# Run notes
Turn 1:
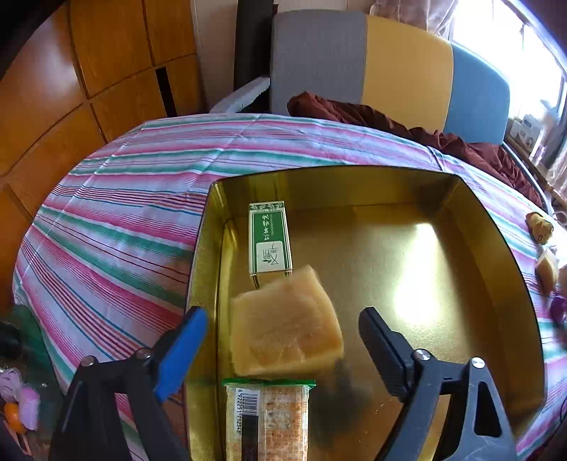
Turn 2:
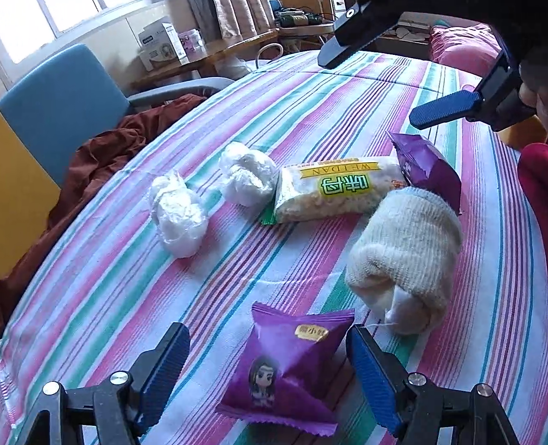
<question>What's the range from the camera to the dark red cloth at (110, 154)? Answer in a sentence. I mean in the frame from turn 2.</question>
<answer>Seen from the camera, the dark red cloth at (110, 154) lies at a depth of 45.3 centimeters.</answer>
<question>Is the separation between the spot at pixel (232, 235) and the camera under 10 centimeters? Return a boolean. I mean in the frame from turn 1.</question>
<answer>false</answer>
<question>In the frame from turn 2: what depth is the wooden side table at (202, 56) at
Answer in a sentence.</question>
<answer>Looking through the camera, the wooden side table at (202, 56) is about 75.9 centimeters away.</answer>
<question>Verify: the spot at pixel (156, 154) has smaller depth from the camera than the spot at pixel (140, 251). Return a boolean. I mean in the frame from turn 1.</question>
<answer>false</answer>
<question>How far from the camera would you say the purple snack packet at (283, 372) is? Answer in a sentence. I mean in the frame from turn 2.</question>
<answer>Looking through the camera, the purple snack packet at (283, 372) is about 9.2 centimeters away.</answer>
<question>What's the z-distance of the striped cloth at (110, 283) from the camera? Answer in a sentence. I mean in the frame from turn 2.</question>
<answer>The striped cloth at (110, 283) sits 18.9 centimeters from the camera.</answer>
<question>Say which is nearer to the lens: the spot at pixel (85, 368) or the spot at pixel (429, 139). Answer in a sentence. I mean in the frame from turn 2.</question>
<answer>Measured from the camera, the closer of the spot at pixel (85, 368) and the spot at pixel (429, 139) is the spot at pixel (85, 368).</answer>
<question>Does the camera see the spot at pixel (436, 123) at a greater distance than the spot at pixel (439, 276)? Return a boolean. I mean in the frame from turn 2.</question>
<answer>true</answer>
